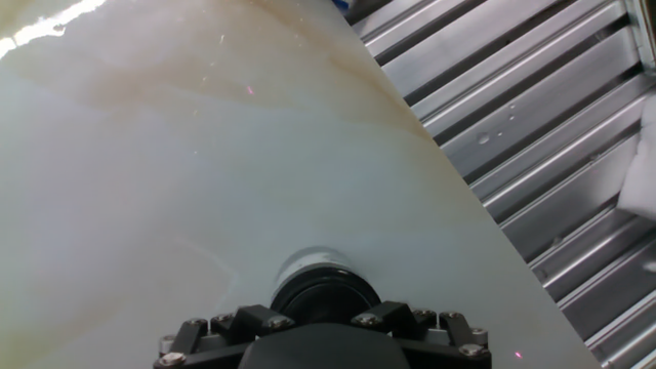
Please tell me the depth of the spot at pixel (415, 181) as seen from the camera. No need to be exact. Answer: Around 0.37 m.
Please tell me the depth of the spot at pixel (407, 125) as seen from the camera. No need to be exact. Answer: Around 0.37 m.
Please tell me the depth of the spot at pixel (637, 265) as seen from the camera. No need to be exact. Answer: Around 0.38 m.
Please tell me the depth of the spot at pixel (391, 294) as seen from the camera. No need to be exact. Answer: Around 0.36 m.
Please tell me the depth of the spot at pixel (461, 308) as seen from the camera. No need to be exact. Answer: Around 0.36 m.
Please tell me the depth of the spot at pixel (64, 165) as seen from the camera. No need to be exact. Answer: Around 0.34 m.
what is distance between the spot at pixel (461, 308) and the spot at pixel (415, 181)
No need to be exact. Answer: Straight line: 0.10 m.
